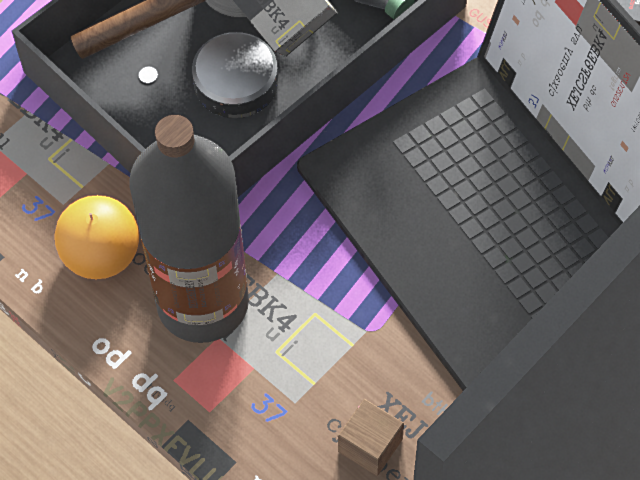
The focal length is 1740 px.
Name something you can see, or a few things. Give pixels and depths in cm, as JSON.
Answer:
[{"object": "laptop", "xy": [494, 175], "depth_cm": 169.9}, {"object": "block", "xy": [370, 437], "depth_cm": 154.4}]

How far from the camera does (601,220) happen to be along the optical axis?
1676mm

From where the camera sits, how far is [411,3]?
5.825 ft

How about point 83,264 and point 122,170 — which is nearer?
point 83,264

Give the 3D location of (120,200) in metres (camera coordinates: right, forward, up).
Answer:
(-0.195, 1.707, 0.039)

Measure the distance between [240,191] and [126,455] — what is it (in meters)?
0.887

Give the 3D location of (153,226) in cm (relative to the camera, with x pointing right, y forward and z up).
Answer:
(-13.8, 144.3, 1.1)

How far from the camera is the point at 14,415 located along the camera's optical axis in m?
2.520

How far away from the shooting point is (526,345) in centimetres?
103.1

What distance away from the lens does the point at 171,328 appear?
1629 mm

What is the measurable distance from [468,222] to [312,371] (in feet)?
0.694

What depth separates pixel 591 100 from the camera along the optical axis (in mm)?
1630

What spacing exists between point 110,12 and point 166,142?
1.540 ft

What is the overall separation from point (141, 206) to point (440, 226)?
1.170ft

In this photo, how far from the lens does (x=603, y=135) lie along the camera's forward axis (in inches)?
64.42

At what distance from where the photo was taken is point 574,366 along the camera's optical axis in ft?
3.709
